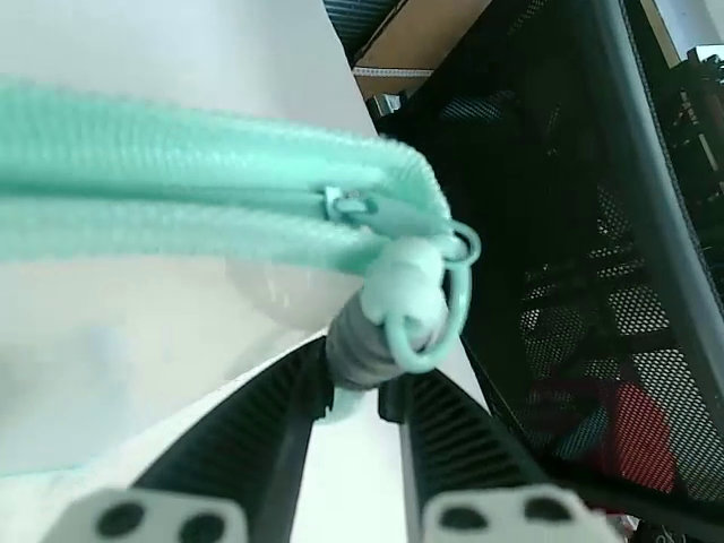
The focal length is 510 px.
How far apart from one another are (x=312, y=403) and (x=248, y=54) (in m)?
0.295

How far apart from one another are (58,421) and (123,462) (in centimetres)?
3.4

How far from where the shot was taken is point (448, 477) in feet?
0.279

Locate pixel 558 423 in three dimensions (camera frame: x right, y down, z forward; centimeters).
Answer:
(17.0, 14.0, 47.3)

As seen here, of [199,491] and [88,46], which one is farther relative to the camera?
[88,46]

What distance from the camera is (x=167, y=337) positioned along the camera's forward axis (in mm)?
261

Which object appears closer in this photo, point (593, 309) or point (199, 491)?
point (199, 491)

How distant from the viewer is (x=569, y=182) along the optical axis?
414 millimetres

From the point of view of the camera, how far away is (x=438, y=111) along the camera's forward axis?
51.5 centimetres

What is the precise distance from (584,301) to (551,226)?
68 mm

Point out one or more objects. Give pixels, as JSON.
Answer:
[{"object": "black mesh panel", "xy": [542, 226]}]

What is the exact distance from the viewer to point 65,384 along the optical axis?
228 mm

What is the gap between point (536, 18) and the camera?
41.4 cm

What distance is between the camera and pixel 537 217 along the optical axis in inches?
17.52

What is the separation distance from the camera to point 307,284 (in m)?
0.321

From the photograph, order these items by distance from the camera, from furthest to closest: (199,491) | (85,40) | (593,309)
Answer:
(593,309), (85,40), (199,491)

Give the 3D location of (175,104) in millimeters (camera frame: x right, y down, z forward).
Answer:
(-115, -97, 297)

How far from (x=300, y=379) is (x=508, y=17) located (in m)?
0.426
